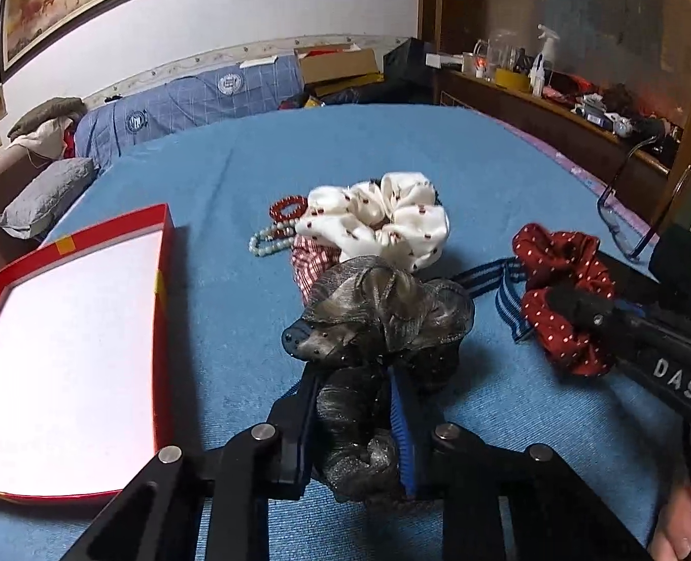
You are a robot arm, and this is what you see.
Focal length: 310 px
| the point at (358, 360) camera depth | 101mm |
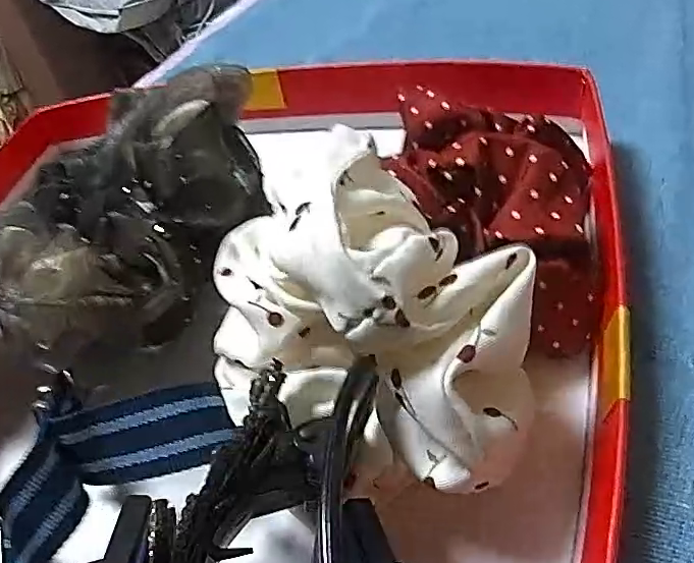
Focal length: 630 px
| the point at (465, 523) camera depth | 131mm |
